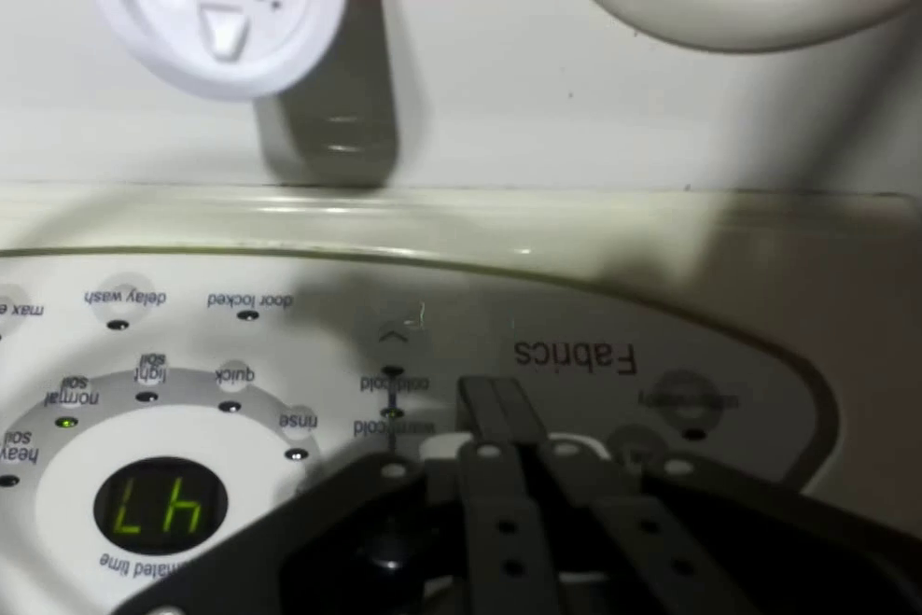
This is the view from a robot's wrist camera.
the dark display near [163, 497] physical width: 3 cm
